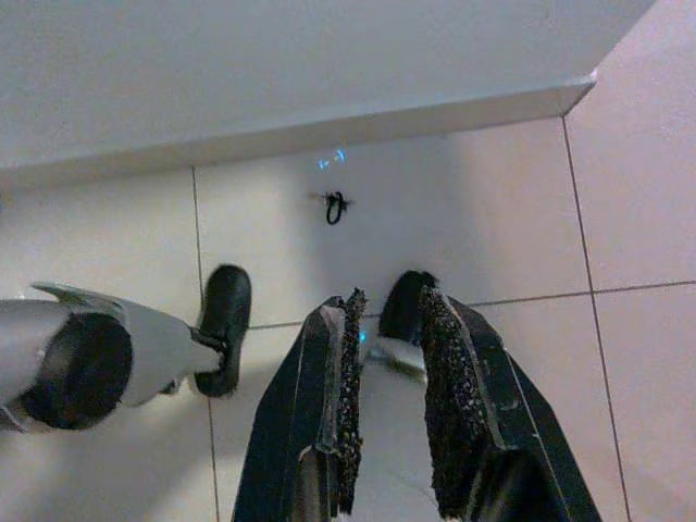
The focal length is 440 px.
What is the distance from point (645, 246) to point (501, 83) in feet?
1.076

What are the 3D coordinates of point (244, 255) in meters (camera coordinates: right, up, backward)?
(-0.167, 0.002, -0.708)

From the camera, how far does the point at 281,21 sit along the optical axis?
1.334ft

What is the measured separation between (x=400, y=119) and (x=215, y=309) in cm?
38.4

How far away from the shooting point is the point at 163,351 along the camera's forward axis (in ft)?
1.442

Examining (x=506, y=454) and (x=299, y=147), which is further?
(x=299, y=147)

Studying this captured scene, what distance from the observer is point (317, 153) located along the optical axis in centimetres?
72.6

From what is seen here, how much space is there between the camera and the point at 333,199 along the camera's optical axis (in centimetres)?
70.3

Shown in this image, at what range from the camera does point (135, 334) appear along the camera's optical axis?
1.276ft

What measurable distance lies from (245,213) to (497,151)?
1.360ft

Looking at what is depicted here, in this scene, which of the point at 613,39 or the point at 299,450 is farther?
the point at 613,39

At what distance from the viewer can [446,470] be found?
80 mm

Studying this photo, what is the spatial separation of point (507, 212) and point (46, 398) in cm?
60.3

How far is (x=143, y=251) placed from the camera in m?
0.725

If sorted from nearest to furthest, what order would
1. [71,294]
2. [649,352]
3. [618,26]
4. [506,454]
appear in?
[506,454] < [71,294] < [618,26] < [649,352]

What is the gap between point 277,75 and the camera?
48.6cm

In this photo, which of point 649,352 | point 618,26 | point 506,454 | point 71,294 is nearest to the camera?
point 506,454

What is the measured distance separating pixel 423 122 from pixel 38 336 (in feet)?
1.662

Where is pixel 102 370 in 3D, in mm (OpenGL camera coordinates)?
(-181, -84, -323)

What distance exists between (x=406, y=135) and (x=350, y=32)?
0.233m

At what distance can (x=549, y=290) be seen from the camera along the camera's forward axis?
2.108ft

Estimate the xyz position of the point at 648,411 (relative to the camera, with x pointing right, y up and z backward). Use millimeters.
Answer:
(422, -218, -616)

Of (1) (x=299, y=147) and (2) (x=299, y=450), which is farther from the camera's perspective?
(1) (x=299, y=147)
